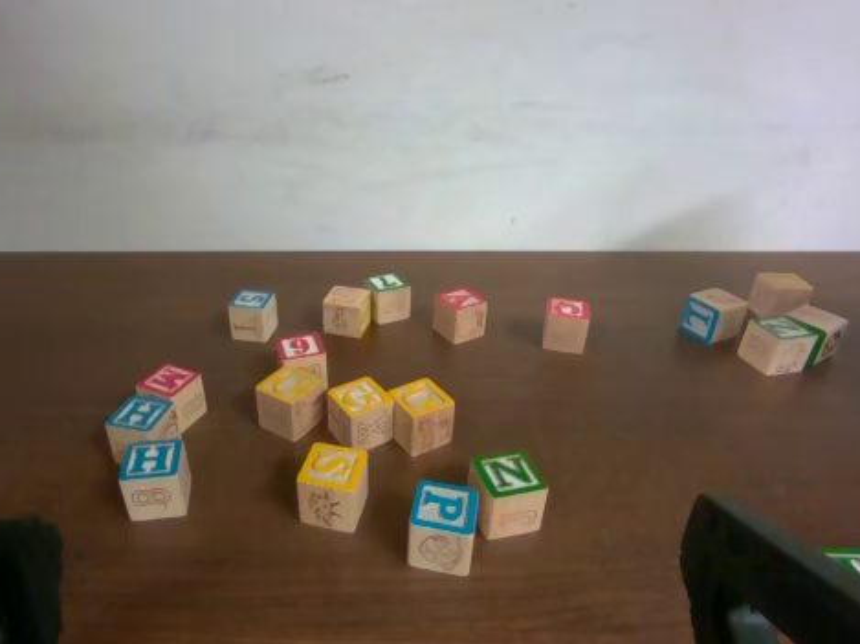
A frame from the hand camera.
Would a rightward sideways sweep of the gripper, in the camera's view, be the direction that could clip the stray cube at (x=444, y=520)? yes
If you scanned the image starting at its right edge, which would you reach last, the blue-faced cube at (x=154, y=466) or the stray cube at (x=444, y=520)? the blue-faced cube
